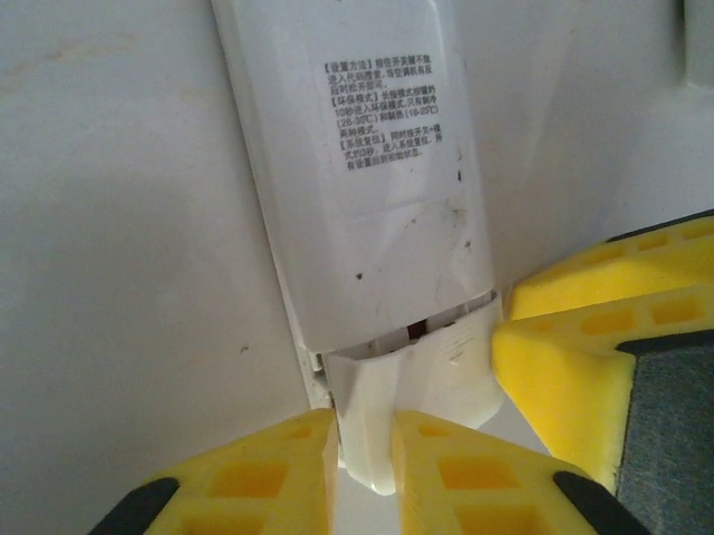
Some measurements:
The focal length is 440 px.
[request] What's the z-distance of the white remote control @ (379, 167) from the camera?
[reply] 9 cm
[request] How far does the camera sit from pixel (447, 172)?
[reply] 10 cm
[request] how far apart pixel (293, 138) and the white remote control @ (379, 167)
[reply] 2 cm
